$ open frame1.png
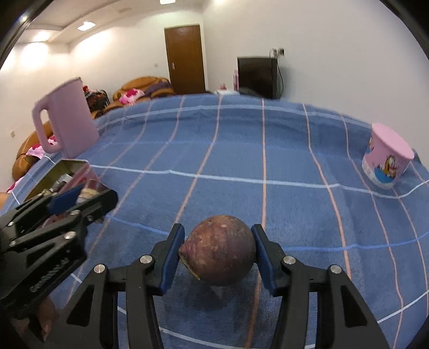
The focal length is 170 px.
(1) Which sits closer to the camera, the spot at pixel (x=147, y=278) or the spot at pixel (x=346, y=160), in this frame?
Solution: The spot at pixel (x=147, y=278)
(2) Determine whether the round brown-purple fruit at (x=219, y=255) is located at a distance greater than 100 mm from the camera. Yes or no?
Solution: No
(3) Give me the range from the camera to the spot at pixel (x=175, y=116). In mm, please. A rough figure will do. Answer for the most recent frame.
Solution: 330 mm
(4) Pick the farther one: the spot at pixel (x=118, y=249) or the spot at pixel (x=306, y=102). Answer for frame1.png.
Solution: The spot at pixel (x=306, y=102)
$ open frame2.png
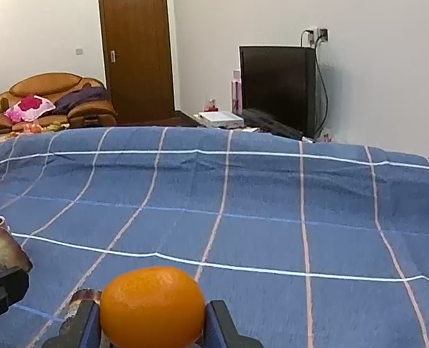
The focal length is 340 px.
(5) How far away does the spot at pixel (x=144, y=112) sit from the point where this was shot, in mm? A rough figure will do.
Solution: 4465 mm
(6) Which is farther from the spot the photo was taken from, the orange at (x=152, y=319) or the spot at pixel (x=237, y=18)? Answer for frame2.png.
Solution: The spot at pixel (x=237, y=18)
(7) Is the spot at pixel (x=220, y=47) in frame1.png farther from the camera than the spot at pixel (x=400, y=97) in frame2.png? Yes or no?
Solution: Yes
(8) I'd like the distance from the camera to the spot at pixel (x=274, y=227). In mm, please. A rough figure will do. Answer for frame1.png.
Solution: 153 mm
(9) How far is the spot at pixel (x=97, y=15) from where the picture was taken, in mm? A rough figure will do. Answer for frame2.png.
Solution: 3824 mm
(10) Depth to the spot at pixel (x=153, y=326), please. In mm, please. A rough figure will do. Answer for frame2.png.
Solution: 100 mm
